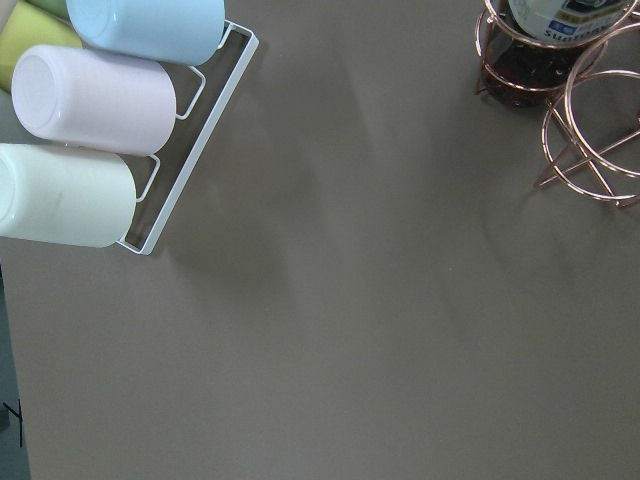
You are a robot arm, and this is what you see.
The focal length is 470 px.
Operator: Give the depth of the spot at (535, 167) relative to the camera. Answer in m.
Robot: 0.365 m
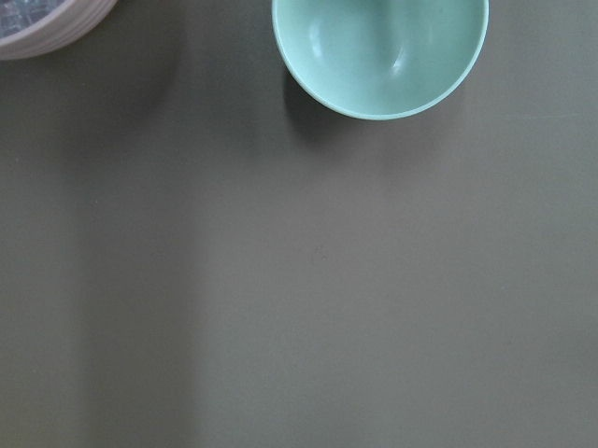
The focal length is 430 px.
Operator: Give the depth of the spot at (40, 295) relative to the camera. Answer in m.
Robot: 0.335 m
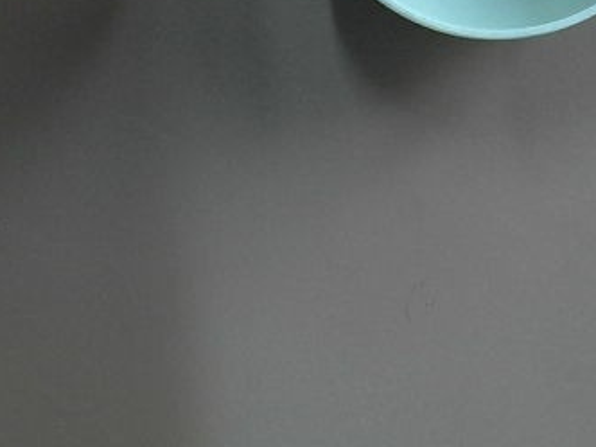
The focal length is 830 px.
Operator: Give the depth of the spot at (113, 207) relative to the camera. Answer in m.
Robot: 0.346 m
